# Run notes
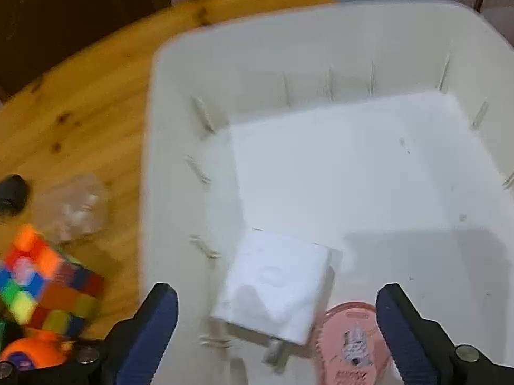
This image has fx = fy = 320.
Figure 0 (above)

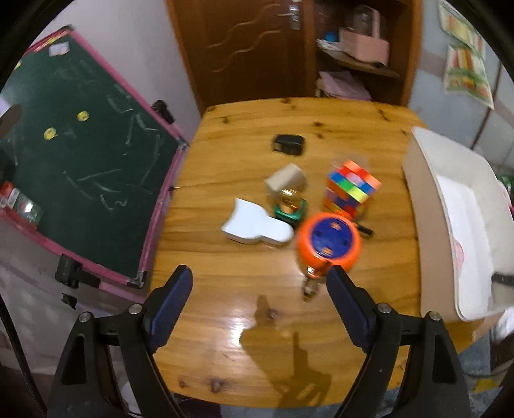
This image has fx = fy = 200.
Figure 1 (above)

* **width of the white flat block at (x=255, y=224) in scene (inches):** 2
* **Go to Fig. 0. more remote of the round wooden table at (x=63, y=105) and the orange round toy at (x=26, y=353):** round wooden table
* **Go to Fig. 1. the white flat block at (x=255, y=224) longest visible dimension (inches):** 3
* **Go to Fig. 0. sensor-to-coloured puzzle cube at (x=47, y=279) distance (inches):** 6
